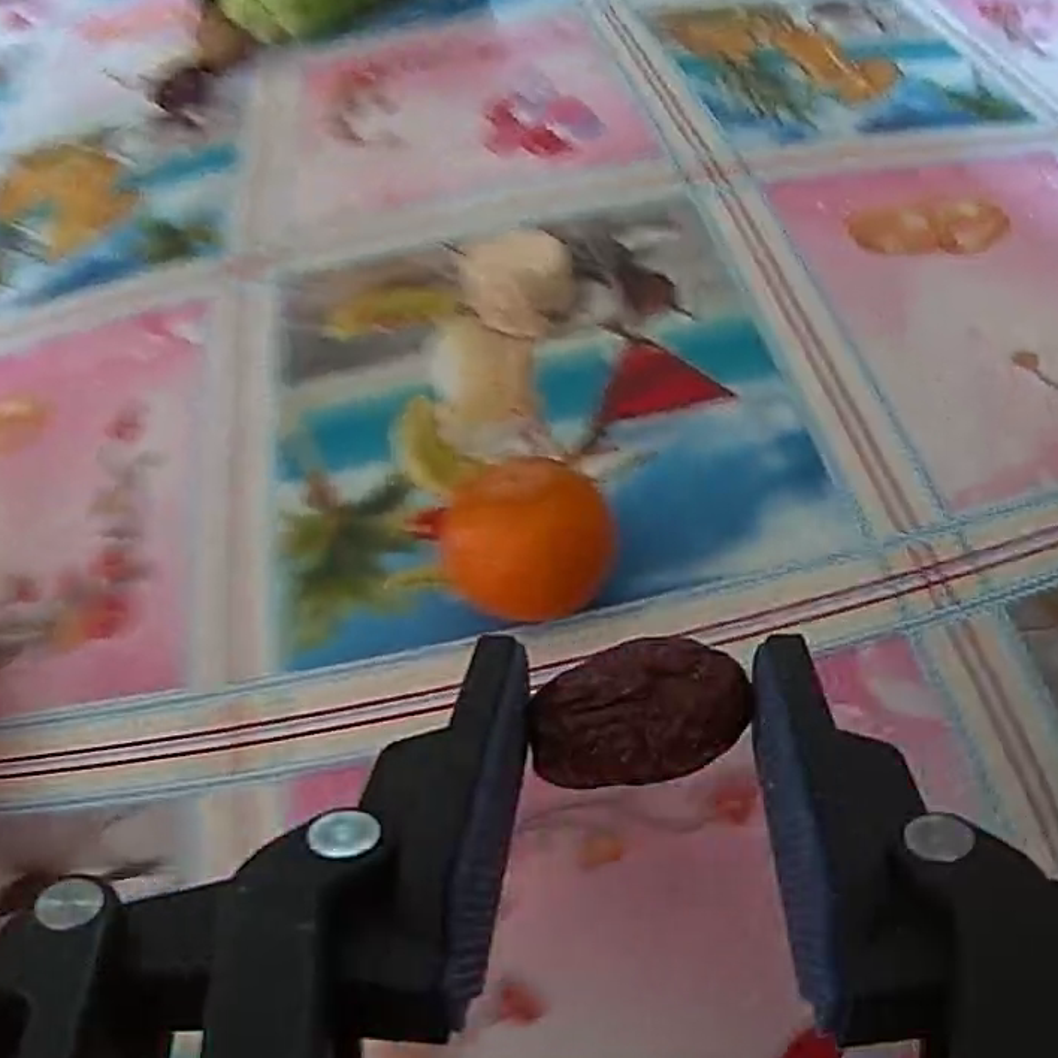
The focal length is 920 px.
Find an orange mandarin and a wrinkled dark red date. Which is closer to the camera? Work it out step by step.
Orange mandarin: at (528, 537), depth: about 15.9 cm
Wrinkled dark red date: at (637, 732), depth: about 11.6 cm
Compare the depths: 11.6 < 15.9
Closer to the camera: wrinkled dark red date
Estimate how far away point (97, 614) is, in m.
0.17
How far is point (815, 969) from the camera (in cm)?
7.0
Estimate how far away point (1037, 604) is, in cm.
17.1
